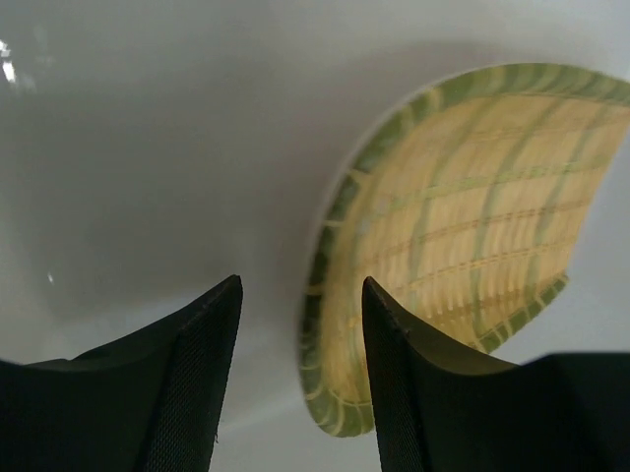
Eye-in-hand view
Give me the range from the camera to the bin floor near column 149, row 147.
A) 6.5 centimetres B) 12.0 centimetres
B)
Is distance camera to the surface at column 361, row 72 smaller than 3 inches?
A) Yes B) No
B)
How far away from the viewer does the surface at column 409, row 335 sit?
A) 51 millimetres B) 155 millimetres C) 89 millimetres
C)
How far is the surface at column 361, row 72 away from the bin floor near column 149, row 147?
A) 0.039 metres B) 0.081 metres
B)
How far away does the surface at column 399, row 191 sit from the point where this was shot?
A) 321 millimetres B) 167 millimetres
B)
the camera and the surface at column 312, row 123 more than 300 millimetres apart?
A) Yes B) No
B)
